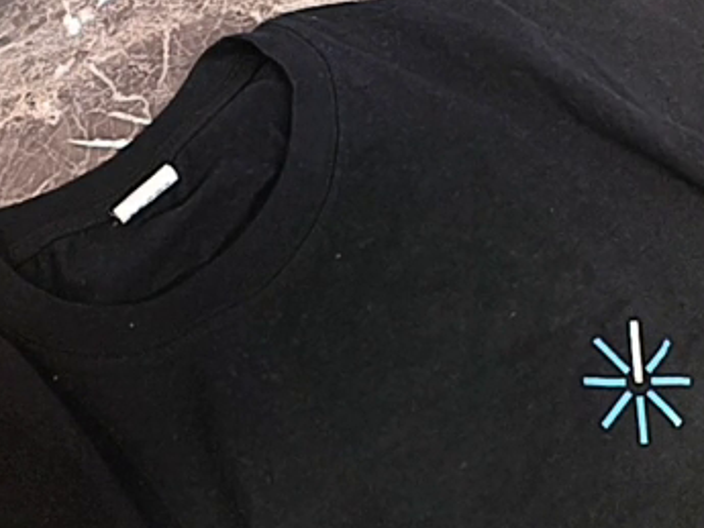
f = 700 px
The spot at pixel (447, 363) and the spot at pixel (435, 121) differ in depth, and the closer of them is the spot at pixel (447, 363).
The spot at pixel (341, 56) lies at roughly 32.8 cm from the camera.
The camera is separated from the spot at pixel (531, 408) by 27.2 cm.
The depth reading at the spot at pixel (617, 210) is 31.6 cm.
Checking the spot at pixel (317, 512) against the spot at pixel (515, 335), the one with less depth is the spot at pixel (317, 512).
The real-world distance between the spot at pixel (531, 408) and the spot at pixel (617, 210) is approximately 10.9 cm.
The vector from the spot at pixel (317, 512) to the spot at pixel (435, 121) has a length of 18.2 cm.
